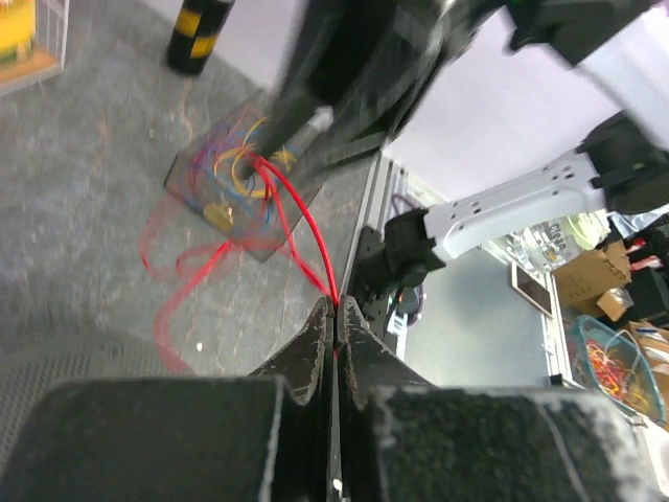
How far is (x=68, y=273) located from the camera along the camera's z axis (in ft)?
1.319

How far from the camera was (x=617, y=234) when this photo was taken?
60.53 inches

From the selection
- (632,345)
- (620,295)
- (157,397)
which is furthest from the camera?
(620,295)

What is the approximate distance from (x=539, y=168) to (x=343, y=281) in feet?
0.990

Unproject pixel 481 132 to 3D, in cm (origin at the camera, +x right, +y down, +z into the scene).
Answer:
(26.3, -22.4, 76.4)

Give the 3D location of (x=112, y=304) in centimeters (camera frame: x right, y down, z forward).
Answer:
(-23.2, 5.4, 41.2)

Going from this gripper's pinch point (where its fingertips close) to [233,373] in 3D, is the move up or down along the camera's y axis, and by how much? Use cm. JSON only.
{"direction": "down", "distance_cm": 11.6}

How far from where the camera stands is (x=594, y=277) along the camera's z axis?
8.659 ft

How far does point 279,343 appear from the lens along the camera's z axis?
505 millimetres

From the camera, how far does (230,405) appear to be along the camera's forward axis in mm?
33

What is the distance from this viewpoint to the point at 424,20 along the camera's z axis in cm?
17.9

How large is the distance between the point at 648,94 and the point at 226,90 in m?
0.558

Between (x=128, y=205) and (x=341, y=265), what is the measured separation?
0.302 metres

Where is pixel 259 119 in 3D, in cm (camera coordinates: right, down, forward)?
(-13.2, -21.4, 66.3)

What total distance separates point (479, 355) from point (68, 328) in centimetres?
61.3

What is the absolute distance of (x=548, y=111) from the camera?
0.710 meters

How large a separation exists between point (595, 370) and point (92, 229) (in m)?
1.227

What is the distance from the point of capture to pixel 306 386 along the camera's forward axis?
7.3cm

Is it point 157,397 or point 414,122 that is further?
point 414,122

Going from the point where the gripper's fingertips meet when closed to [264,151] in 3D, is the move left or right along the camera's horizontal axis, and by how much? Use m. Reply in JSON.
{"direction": "left", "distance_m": 0.042}

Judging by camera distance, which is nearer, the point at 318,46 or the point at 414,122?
the point at 318,46

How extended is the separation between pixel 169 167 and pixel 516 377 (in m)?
0.680

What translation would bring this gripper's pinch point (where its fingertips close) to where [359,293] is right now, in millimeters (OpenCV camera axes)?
(29, 42, 458)

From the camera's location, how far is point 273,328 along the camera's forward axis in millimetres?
508

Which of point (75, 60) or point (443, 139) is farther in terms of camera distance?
point (443, 139)

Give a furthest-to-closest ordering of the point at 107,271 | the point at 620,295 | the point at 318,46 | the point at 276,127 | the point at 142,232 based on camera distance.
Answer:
1. the point at 620,295
2. the point at 142,232
3. the point at 107,271
4. the point at 276,127
5. the point at 318,46

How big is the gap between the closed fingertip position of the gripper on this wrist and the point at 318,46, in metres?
0.132
